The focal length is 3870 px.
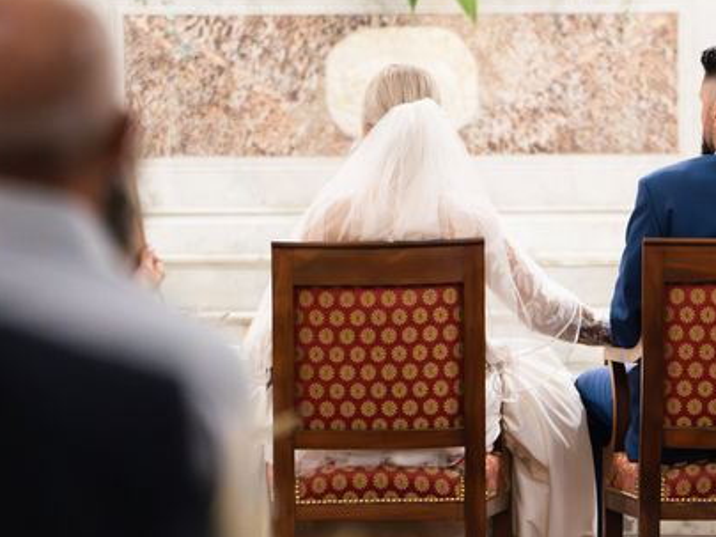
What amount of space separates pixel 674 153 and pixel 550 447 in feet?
16.8

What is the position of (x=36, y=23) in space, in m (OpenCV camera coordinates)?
(-0.23, -0.17, 2.71)

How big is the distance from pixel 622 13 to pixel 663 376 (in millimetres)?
6071

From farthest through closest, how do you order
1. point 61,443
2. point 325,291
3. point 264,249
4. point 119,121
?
point 264,249 → point 325,291 → point 119,121 → point 61,443

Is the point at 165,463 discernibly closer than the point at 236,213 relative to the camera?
Yes

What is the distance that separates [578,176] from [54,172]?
13.4 m

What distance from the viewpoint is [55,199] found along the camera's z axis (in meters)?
2.71

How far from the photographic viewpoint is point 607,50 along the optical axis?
16.0m

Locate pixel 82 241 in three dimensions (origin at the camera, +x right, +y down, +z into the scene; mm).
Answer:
(-191, -18, 2689)

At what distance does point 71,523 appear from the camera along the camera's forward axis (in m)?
2.37

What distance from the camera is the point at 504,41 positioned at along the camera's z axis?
52.4ft

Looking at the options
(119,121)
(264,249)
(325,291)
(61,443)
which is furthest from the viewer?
(264,249)

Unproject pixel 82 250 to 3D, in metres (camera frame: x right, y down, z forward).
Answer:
(-0.19, -0.01, 2.69)

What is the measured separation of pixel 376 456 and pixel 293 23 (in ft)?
18.4

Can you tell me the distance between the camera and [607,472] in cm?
1085

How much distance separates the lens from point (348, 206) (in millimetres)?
10876

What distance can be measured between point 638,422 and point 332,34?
5.67 meters

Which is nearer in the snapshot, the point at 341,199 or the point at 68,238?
the point at 68,238

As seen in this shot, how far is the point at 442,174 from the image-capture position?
1092 cm

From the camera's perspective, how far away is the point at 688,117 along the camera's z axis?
16.0 meters

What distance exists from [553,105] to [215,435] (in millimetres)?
13448

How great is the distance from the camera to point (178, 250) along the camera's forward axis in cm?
1583

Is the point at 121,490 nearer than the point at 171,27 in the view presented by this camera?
Yes
